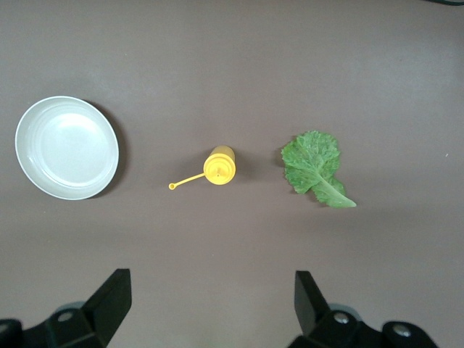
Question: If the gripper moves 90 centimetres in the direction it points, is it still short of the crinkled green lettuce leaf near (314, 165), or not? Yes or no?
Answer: No

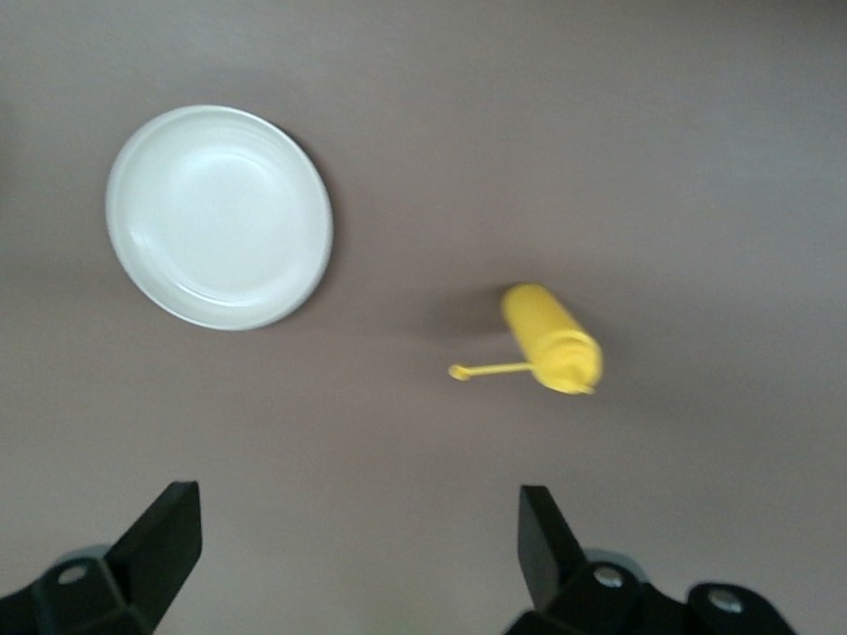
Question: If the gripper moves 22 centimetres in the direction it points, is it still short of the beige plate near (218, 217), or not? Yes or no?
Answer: Yes

